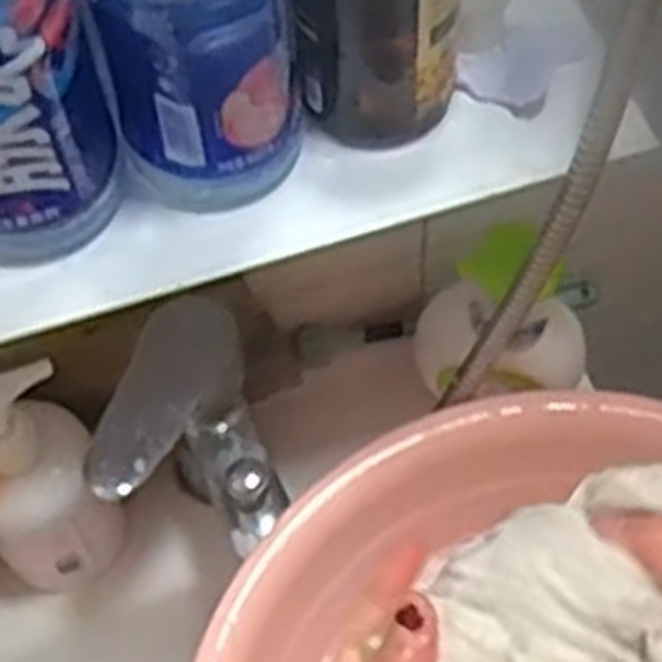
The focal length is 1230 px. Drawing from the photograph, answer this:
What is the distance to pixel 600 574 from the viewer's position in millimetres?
391

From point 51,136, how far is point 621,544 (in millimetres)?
237

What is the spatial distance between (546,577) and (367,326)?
349 millimetres

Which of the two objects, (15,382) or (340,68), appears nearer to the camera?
(340,68)

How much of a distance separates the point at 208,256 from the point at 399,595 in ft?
0.478

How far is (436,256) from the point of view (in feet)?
2.386

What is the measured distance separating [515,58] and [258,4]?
0.144m

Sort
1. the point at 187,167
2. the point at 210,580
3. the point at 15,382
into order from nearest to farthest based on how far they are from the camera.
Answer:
the point at 187,167 < the point at 15,382 < the point at 210,580

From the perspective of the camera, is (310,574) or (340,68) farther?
(310,574)

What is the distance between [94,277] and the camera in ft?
1.550

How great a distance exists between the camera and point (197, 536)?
700mm

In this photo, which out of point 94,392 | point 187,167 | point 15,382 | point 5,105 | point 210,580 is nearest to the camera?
point 5,105

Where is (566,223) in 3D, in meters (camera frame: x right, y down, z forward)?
(0.100, -0.046, 0.518)

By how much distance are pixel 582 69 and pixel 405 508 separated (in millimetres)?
224

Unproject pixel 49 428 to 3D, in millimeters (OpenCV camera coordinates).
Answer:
(-133, 46, 609)

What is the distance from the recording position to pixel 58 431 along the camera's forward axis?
2.017ft

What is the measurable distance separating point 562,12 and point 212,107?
0.179 metres

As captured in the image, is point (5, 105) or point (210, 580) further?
point (210, 580)

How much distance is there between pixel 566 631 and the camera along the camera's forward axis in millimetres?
393

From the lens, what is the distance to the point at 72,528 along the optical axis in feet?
2.078

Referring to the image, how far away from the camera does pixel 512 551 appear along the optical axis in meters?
0.410

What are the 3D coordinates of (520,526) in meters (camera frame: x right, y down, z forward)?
(0.064, 0.066, 0.415)

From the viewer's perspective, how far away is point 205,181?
476 millimetres
